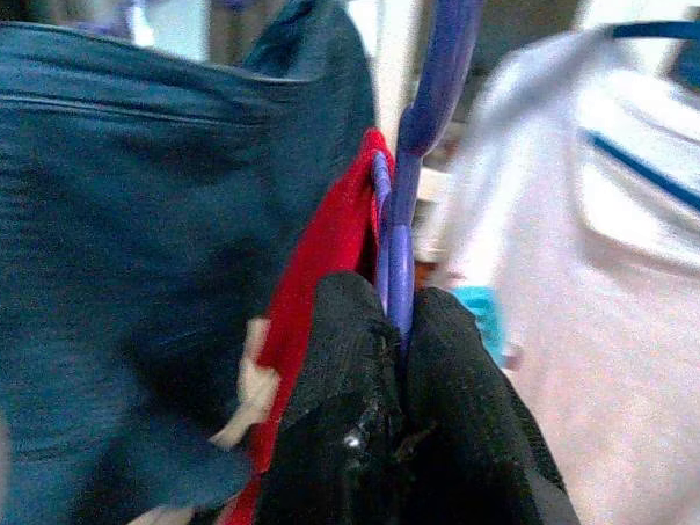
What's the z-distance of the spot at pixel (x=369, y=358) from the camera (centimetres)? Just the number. 6.8
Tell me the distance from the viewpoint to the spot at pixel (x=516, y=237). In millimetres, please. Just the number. 350
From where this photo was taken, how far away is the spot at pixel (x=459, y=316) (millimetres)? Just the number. 82
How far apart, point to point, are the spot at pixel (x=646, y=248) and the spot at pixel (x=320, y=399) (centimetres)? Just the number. 25.5
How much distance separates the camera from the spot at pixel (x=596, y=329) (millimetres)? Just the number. 293
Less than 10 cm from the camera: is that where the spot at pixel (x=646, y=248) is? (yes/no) No.
